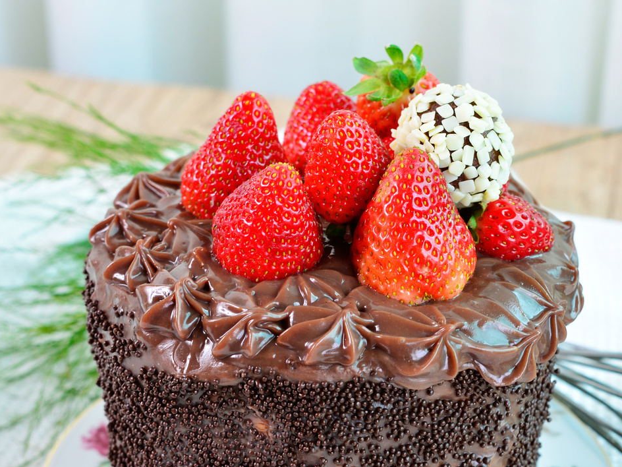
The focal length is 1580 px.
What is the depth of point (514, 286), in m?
0.459
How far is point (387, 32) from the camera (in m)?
0.840
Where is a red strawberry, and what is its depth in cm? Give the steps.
Location: (414, 235)
Edge pixels: (405, 150), (420, 301)
Size in pixels = √((420 − 405)² + (301 − 150)²) = 152 px
Actual size ≈ 4.3 cm
Distance from the camera = focal length × actual size / size in pixels = 1580 × 4.3 / 152 = 44.7 cm
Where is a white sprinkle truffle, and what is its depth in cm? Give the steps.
Location: (460, 140)
Edge pixels: (418, 94), (503, 188)
Size in pixels = √((503 − 418)² + (188 − 94)²) = 127 px
Actual size ≈ 3.7 cm
Distance from the camera = focal length × actual size / size in pixels = 1580 × 3.7 / 127 = 46.0 cm
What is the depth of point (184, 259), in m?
0.460
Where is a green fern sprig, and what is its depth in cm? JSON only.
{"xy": [35, 307], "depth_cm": 65.0}
